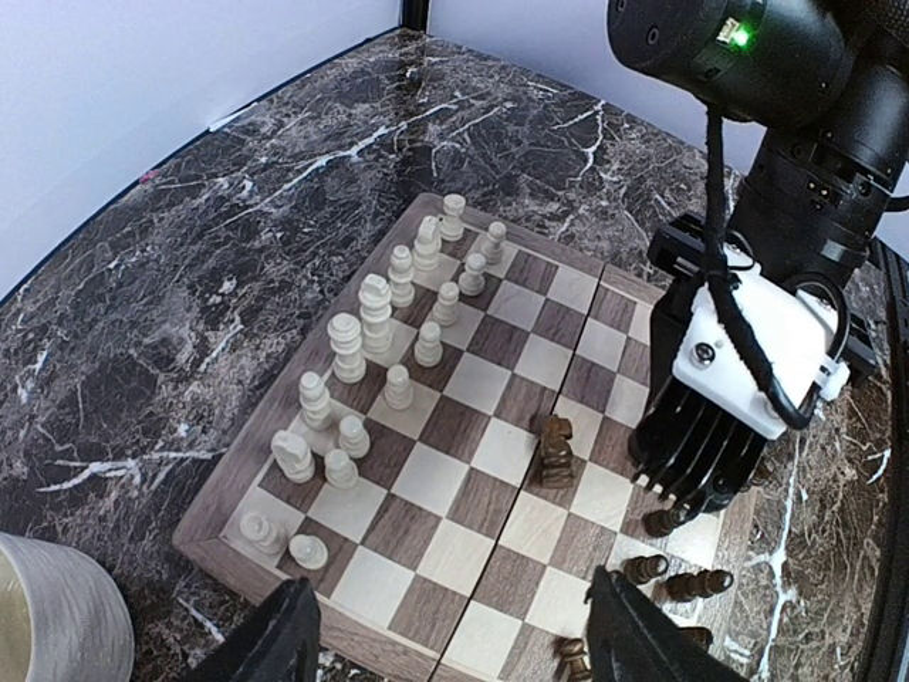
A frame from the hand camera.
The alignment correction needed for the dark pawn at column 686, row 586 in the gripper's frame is 4.7 inches to the right and 4.2 inches down.
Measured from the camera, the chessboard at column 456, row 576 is 8.4 inches away.
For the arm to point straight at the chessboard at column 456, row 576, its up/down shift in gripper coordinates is 3.9 inches down.
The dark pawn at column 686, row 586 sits 8.0 inches from the camera.
